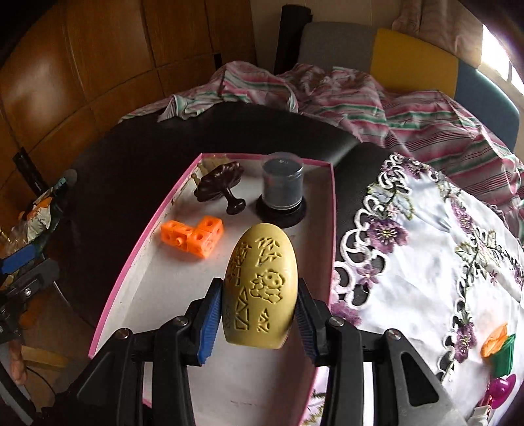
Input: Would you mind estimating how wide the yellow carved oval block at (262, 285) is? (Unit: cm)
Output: 4.0 cm
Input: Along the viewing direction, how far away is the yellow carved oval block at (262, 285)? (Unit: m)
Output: 0.097 m
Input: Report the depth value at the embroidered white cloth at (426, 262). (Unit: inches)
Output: 7.0 in
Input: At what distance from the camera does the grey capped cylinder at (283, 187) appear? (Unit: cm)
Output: 18.6 cm
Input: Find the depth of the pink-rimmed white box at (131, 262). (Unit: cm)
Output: 17.8 cm
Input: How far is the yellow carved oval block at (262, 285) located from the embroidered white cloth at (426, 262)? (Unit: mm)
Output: 218 mm
